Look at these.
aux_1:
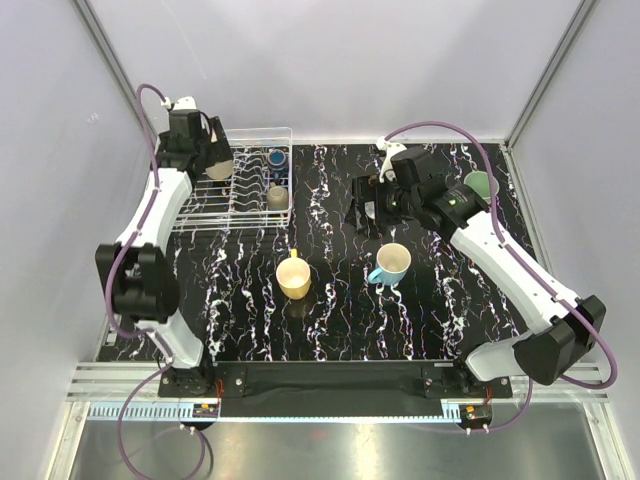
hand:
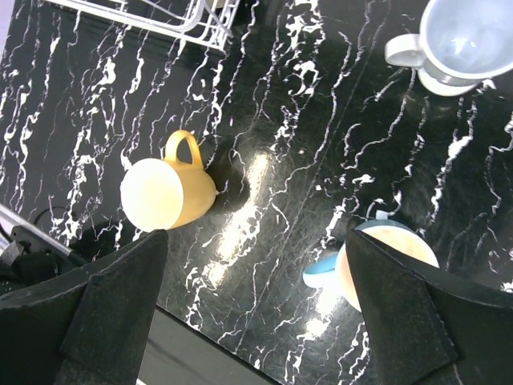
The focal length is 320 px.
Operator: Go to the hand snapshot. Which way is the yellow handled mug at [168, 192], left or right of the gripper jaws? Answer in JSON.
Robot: {"estimate": "left"}
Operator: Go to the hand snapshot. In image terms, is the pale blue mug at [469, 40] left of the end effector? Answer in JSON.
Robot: {"estimate": false}
